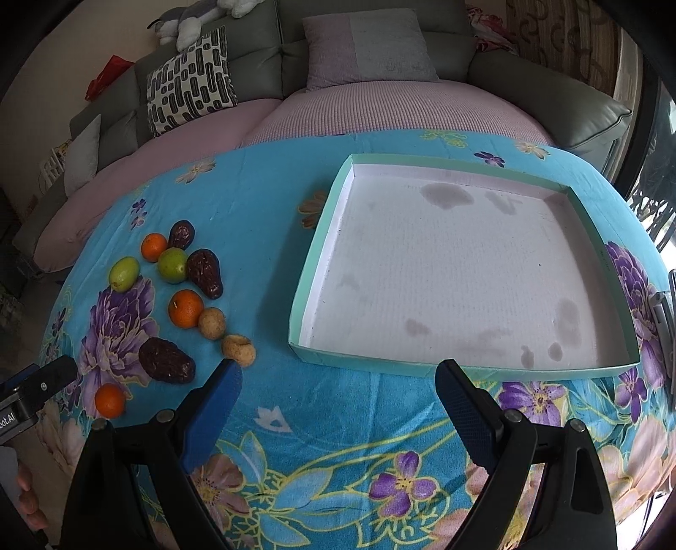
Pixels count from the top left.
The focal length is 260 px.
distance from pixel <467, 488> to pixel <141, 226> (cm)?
51.2 cm
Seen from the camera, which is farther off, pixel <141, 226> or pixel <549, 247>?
pixel <141, 226>
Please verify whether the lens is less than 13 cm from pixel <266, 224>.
nope
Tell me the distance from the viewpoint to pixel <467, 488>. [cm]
11.1 cm
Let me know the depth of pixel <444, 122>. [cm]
39.9 cm
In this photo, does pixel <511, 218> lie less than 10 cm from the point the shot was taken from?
nope
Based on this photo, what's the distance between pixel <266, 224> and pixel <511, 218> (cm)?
26.9 cm
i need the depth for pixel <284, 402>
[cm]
16.4 cm
